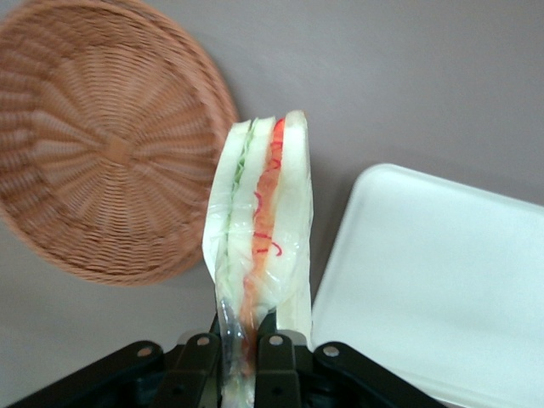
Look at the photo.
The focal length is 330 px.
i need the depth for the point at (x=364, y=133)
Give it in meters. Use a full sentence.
The point at (x=364, y=133) appears at a camera distance of 0.350 meters.

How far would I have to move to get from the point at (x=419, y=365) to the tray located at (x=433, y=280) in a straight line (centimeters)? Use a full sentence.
Between the point at (x=419, y=365) and the tray located at (x=433, y=280), the distance is 11.9 centimeters.

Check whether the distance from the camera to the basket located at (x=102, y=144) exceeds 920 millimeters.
No

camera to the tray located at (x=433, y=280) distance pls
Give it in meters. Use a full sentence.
The distance from the camera to the tray located at (x=433, y=280) is 0.382 meters.

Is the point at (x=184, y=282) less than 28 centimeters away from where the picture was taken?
No

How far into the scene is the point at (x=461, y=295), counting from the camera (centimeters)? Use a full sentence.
The point at (x=461, y=295) lies at roughly 38.3 centimeters from the camera.

